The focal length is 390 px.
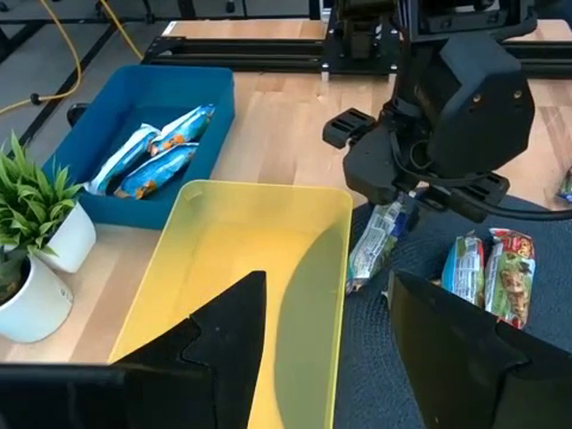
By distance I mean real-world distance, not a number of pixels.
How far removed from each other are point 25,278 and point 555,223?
564 mm

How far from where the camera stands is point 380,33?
62.3 centimetres

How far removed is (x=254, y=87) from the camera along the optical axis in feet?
2.102

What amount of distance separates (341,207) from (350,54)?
0.332 metres

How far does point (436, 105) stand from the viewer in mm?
248

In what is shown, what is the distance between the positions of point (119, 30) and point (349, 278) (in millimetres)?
2608

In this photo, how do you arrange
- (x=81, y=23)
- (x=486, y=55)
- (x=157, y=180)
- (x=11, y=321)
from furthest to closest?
(x=81, y=23) > (x=157, y=180) > (x=11, y=321) > (x=486, y=55)

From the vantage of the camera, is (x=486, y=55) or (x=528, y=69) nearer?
(x=486, y=55)

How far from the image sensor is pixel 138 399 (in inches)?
1.45

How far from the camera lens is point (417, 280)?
9.5 centimetres

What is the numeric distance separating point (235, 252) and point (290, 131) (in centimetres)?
21.4

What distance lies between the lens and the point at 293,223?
45.3 cm

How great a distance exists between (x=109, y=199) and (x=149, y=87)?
0.828 ft

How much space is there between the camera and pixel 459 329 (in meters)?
0.068

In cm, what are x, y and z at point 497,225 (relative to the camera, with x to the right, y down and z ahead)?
(23.9, 1.3, 43.7)

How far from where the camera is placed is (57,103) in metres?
2.190

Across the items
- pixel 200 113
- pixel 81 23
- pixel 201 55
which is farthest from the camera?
pixel 81 23

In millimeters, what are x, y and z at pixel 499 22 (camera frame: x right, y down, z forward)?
(146, -131, 264)

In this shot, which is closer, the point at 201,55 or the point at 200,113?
the point at 200,113

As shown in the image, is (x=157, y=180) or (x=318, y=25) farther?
(x=318, y=25)

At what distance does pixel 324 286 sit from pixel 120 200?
0.809 feet

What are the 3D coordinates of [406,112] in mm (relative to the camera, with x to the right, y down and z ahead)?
(99, -84, 319)

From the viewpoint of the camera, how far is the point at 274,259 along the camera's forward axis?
0.437 metres
